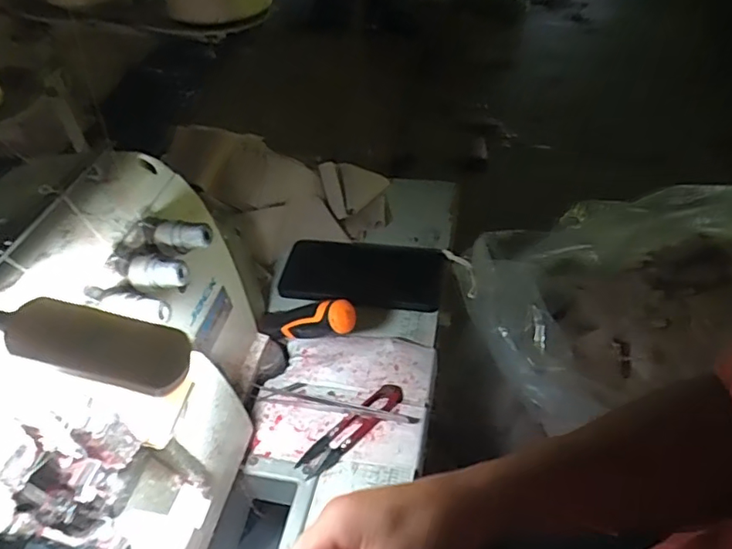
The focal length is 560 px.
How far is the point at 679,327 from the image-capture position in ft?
1.59

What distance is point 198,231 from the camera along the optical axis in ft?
1.14

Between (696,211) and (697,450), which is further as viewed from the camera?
(696,211)

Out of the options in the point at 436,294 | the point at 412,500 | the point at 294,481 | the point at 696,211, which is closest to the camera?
the point at 412,500

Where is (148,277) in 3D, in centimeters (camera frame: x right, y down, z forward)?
(-12.9, 0.2, 32.9)

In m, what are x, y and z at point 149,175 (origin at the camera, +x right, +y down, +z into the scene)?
(-0.144, -0.066, 0.369)

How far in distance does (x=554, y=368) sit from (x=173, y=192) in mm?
322

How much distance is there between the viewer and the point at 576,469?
0.30 meters

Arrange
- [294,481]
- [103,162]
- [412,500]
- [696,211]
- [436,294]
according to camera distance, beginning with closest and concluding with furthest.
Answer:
[412,500]
[103,162]
[294,481]
[696,211]
[436,294]

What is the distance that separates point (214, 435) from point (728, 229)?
0.50 metres

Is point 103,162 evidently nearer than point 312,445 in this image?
Yes

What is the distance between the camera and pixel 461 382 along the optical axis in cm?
63.8

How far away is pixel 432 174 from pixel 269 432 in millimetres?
1597

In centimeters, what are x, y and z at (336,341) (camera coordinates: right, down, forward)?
(-2.7, 6.2, 51.3)

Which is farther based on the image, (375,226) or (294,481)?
(375,226)

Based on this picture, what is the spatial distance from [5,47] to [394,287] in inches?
20.17

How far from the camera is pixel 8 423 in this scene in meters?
0.26

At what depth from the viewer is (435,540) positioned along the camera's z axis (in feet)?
0.89

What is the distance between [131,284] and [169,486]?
0.14 metres

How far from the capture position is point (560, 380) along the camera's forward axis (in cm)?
44.6

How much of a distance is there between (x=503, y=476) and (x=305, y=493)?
0.18 meters

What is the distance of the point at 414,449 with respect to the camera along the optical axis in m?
0.45

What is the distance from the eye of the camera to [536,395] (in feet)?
1.50
